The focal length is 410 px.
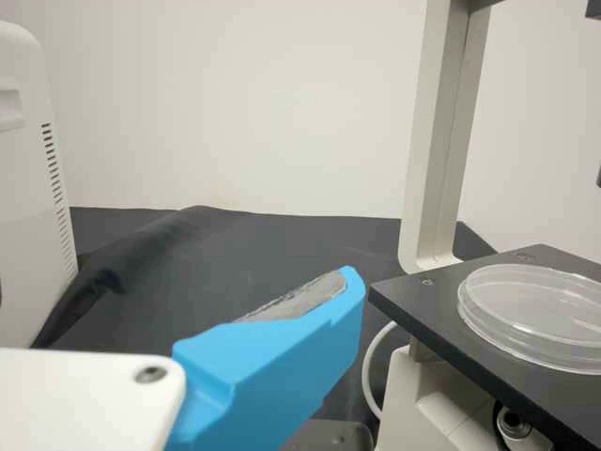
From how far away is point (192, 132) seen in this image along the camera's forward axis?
3.082 feet

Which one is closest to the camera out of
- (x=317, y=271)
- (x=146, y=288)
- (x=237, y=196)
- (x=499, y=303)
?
(x=499, y=303)

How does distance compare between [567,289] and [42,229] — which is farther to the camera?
[42,229]

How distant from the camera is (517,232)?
36.25 inches

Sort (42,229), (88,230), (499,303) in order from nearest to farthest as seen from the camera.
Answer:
(499,303)
(42,229)
(88,230)

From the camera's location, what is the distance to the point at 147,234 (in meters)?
0.715

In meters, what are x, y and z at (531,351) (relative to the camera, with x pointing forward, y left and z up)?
(0.198, -0.110, -0.061)

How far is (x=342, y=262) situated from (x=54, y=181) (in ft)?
1.493

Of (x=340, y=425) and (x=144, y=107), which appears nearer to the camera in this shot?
(x=340, y=425)

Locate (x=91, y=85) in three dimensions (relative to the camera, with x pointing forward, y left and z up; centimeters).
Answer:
(92.0, 46.6, 30.9)

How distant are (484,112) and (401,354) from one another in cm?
70.3

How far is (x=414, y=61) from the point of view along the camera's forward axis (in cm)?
86.2

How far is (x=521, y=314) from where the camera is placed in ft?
0.718

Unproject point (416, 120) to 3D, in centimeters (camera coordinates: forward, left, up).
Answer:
(30.5, -8.6, 7.7)

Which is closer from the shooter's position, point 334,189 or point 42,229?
point 42,229

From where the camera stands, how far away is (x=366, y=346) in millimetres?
494

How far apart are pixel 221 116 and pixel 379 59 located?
36.6 cm

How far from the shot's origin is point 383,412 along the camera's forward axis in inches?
12.54

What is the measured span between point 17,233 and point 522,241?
93.6 cm

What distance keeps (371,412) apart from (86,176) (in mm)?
891

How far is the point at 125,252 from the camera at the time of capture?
0.642 meters

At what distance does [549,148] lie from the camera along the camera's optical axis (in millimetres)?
855

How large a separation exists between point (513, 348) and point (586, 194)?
85.6cm
